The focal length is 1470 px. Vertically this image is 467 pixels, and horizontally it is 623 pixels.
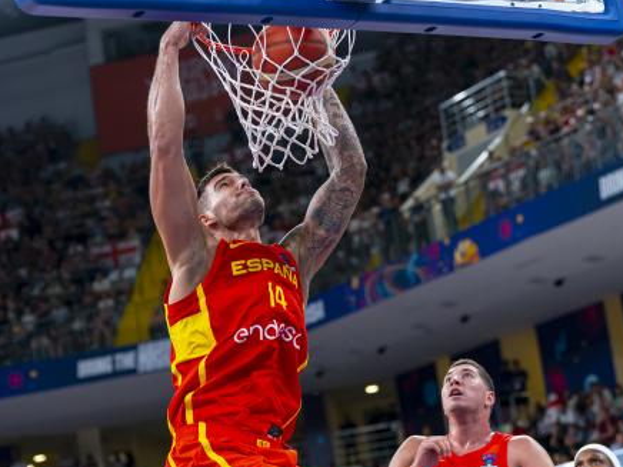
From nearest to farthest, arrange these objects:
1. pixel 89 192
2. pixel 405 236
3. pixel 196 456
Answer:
pixel 196 456 < pixel 405 236 < pixel 89 192

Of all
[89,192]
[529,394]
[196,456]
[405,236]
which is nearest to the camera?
[196,456]

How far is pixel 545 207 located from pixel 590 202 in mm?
828

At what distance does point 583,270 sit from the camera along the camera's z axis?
22224 millimetres

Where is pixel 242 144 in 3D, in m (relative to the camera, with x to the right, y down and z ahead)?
(-1.40, -1.79, 29.71)

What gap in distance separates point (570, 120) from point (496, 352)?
7.23 m

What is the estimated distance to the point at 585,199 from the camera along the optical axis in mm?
18956

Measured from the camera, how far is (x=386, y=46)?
30103 mm

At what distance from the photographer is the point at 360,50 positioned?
3109 centimetres

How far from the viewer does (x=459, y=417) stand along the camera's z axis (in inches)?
266

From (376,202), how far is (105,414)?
7.32 meters

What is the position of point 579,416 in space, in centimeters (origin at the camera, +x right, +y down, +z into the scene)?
(383, 261, 2098)

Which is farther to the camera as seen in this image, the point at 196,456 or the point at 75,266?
the point at 75,266

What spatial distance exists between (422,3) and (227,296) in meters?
1.35

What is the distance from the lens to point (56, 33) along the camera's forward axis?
33.8 metres

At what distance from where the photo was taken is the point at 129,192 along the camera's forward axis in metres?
30.0

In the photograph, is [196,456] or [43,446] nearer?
[196,456]

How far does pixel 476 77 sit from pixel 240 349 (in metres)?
22.3

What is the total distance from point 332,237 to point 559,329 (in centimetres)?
1965

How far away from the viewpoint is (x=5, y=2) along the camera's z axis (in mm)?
32077

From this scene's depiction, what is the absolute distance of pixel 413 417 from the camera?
2837cm

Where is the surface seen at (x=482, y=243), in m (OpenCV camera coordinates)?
(2.40, 0.14, 20.63)

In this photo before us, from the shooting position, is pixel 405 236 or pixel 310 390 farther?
pixel 310 390
